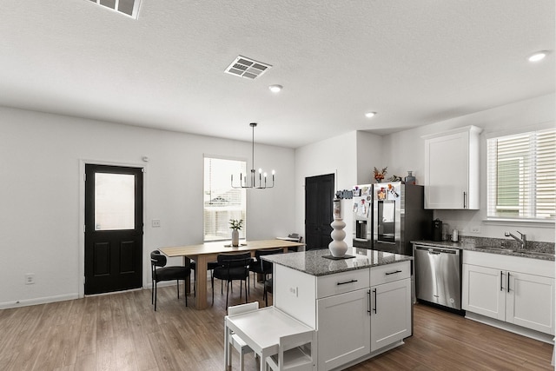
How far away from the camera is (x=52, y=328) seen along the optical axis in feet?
11.5

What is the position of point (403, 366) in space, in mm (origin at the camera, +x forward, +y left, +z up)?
(2684, -1112, -1601)

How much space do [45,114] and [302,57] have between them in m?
4.12

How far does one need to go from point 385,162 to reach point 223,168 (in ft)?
10.6

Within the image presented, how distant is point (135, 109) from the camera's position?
4.37 meters

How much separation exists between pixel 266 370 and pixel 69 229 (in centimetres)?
402

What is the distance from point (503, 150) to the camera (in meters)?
4.13

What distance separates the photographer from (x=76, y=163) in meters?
4.76

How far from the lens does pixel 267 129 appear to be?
217 inches

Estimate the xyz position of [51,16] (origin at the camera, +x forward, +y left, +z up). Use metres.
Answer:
(2.19, 1.63, 1.22)

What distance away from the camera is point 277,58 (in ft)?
9.30

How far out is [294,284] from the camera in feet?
8.63

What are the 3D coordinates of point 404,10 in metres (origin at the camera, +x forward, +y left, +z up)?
(2.13, -0.89, 1.23)

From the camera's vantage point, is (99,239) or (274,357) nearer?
(274,357)

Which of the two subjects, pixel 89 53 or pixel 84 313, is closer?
pixel 89 53

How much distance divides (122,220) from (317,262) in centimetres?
377

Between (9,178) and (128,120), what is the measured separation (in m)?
1.79

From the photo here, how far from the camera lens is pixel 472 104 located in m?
4.08

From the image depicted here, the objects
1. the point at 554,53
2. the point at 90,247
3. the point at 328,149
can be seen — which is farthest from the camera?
the point at 328,149

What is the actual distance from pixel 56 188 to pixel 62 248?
913 millimetres

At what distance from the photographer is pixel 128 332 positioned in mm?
3389

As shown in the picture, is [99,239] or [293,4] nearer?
[293,4]

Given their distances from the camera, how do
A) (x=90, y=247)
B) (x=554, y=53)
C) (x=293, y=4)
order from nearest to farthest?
(x=293, y=4), (x=554, y=53), (x=90, y=247)
